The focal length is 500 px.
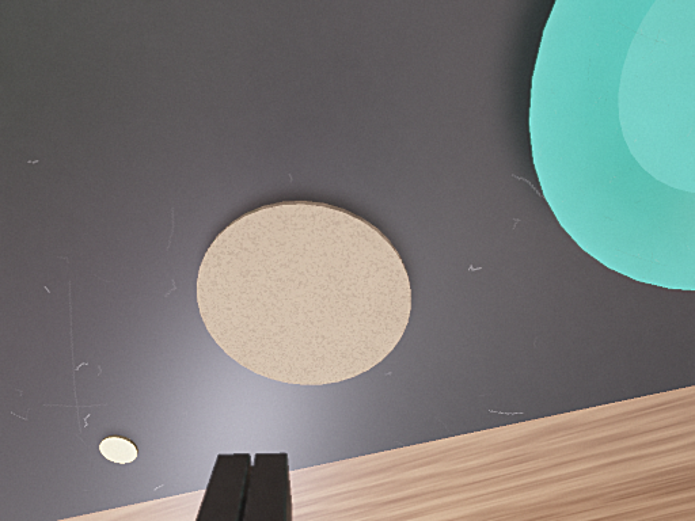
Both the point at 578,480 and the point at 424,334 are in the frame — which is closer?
the point at 424,334

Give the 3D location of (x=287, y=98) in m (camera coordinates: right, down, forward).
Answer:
(-0.024, -0.064, 0.196)

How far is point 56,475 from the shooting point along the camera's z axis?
30.6 cm

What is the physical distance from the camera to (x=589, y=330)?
0.808ft

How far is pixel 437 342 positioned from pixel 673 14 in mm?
164

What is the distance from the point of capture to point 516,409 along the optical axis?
0.893ft

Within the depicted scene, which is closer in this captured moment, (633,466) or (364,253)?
(364,253)

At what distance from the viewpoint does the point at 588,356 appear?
254 millimetres

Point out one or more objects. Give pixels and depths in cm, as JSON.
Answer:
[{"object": "coin", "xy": [118, 449], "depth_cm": 29.1}, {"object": "coaster", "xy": [304, 292], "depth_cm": 23.4}]

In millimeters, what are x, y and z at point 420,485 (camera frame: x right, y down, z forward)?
(44, 136, 304)

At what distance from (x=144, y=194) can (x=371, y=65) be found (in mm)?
110

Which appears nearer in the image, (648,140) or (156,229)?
(648,140)

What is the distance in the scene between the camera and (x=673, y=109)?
7.53 inches

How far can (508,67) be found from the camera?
189 mm

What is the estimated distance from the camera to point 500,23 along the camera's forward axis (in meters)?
0.182

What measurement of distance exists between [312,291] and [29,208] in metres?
0.130

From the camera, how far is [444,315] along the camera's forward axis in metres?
0.244

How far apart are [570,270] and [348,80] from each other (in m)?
0.132
